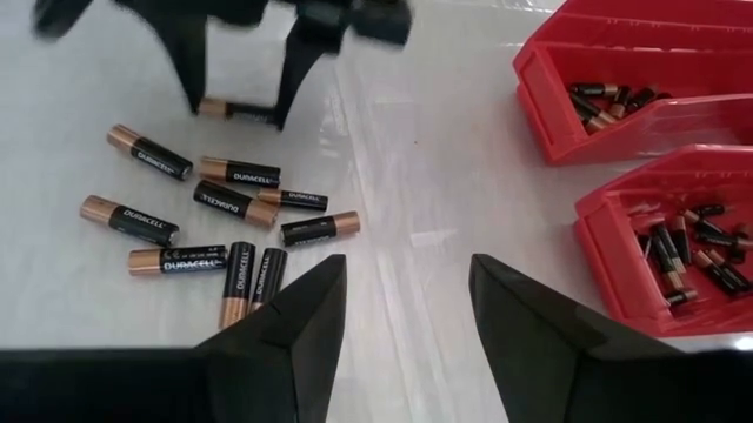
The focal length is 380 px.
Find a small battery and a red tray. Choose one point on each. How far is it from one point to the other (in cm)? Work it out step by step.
Small battery: at (102, 212), depth: about 20.5 cm
Red tray: at (667, 45), depth: about 33.7 cm
Difference across the image: about 43.4 cm
Depth difference = 33.7 - 20.5 = 13.2 cm
Total distance = sqrt(difference across the image^2 + depth difference^2) = sqrt(43.4^2 + 13.2^2) = 45.4 cm
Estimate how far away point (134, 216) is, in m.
0.207
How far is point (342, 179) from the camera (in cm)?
26.5
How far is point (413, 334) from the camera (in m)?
0.235
